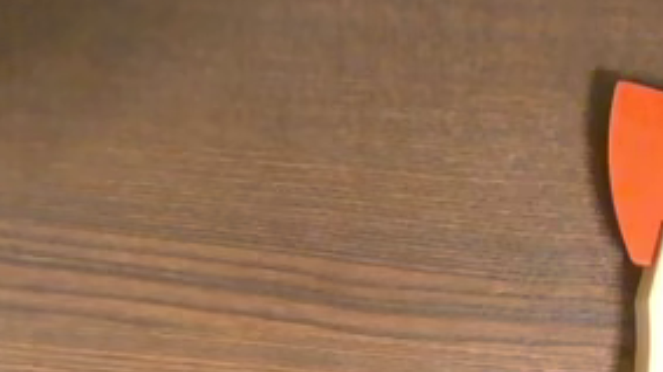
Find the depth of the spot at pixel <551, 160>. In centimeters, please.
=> 32.3cm
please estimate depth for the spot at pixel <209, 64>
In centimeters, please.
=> 33.8cm
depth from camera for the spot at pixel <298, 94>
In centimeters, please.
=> 33.3cm
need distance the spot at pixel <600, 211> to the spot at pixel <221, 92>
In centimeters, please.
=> 17.0cm
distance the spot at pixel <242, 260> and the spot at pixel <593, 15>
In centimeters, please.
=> 18.6cm
